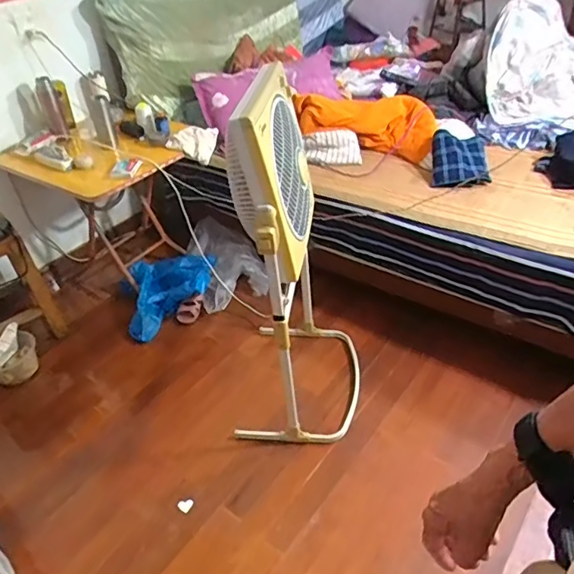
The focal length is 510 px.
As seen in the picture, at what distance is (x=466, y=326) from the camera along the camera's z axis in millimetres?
1703

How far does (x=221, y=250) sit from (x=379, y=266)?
0.635 m

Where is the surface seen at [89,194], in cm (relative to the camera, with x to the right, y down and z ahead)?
(-62.6, -29.2, 163.3)

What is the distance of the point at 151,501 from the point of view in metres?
1.380

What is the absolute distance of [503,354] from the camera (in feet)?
5.478

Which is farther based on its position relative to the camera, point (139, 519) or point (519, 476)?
point (139, 519)

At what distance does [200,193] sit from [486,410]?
1.234 m

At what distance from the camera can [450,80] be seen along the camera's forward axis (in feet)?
6.992

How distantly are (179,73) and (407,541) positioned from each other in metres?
1.818

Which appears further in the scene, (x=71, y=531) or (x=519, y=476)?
(x=71, y=531)

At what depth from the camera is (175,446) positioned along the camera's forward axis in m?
1.573

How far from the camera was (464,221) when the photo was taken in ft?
4.946

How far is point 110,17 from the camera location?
1.910 meters

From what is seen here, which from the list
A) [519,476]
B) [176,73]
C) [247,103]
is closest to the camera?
[519,476]

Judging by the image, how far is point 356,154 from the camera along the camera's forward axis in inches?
75.91

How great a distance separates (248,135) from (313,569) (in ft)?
3.237

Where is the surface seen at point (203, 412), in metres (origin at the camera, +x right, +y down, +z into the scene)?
(-0.265, 0.397, 1.631)

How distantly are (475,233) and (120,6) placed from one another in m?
1.521

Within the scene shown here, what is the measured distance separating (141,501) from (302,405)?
1.677 ft

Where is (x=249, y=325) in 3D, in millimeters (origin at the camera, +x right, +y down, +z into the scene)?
(-135, 138, 1860)

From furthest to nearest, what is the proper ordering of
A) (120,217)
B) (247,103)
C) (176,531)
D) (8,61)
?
(120,217) → (8,61) → (176,531) → (247,103)

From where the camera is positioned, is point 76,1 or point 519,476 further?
point 76,1

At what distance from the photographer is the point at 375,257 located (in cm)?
172.2
